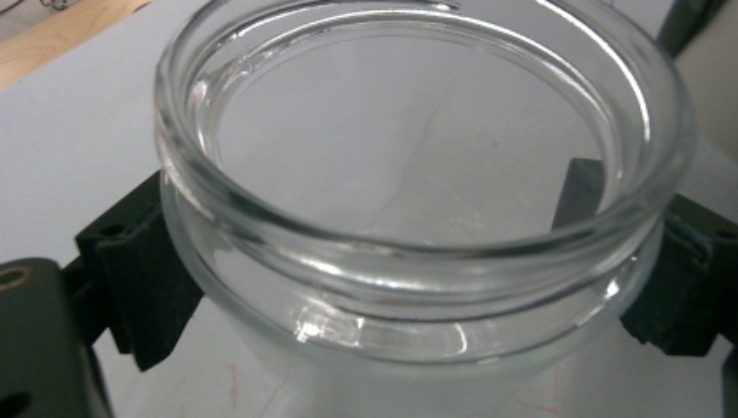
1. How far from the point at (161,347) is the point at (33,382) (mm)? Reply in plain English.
Around 29 mm, point to point.
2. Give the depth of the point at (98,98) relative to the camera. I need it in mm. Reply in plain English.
The depth is 279 mm.
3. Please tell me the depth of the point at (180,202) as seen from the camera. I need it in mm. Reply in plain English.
Somewhere near 80 mm.
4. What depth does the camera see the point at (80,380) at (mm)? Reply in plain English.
50 mm or so.
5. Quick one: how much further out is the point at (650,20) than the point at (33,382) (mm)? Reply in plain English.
It's 272 mm farther away.
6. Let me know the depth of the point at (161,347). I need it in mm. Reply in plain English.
Estimated at 78 mm.
